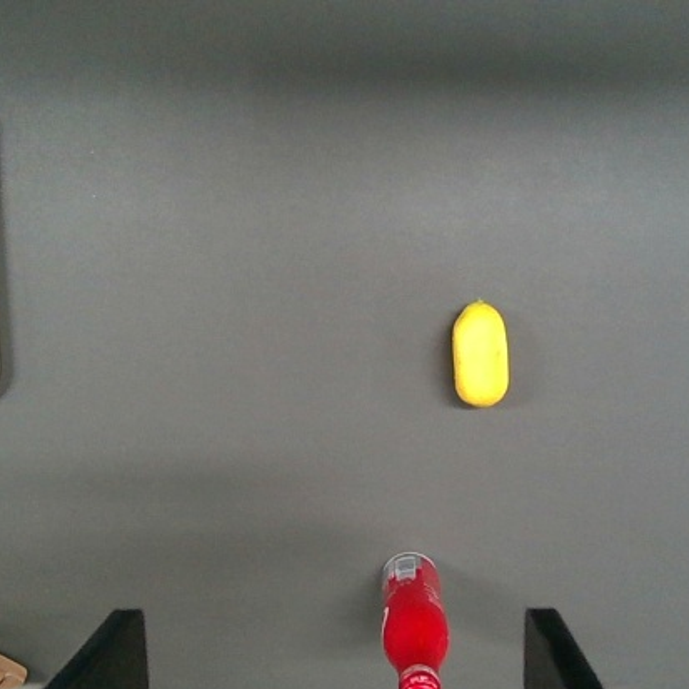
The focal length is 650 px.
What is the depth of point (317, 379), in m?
0.575
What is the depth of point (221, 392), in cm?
57.6
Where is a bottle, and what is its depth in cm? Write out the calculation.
Location: (414, 618)
Edges: (382, 635), (447, 635)
Size in pixels = 447 - 382 = 65 px
True size ≈ 4.9 cm
Depth = focal length * true size / size in pixels = 650 * 4.9 / 65 = 49.0 cm
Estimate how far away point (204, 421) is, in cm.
58.1
